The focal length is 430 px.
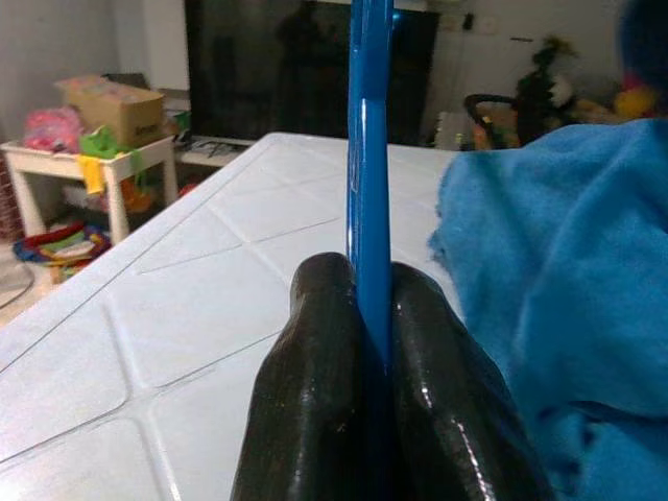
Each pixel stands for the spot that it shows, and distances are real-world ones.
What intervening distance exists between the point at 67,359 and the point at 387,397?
0.216 m

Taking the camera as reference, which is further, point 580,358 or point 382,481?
point 580,358

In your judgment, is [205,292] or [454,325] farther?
[205,292]

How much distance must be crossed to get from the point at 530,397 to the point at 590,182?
0.093m

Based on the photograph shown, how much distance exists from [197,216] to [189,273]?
108mm

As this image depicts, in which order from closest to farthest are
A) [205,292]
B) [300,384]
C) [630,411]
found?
[300,384]
[630,411]
[205,292]

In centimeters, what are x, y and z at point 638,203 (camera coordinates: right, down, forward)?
(10.9, -1.6, 15.6)

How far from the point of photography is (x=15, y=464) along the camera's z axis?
0.550 feet

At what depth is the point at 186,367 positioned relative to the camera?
226 millimetres

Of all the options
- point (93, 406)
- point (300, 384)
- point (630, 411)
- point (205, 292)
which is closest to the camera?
point (300, 384)

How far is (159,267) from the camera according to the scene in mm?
313

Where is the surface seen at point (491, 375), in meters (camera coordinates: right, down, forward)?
(0.022, 0.019, 0.062)

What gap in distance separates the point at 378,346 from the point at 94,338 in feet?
0.729

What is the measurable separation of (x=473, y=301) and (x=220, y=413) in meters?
0.140

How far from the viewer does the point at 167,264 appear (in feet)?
1.046

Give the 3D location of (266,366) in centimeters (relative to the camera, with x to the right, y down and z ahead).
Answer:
(-1.1, 1.8, 6.6)

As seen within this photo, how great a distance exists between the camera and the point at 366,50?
9.5cm

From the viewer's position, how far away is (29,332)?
0.234 metres

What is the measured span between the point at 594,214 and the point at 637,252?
0.067 feet

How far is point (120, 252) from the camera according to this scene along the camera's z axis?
0.325 meters

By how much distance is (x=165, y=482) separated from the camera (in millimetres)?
168

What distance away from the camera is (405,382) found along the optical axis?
6.2 centimetres

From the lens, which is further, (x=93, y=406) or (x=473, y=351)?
(x=93, y=406)
